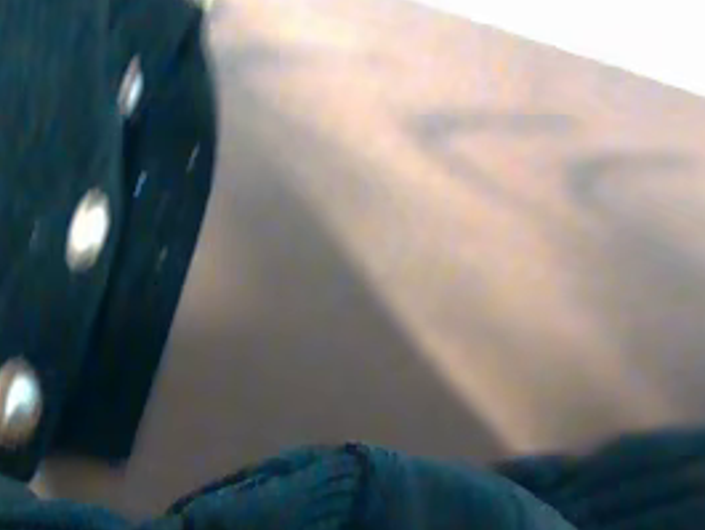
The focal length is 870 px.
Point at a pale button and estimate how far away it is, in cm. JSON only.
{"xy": [17, 390], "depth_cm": 28.5}
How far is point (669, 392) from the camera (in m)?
0.435
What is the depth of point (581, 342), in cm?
43.5
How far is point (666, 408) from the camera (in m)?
0.431
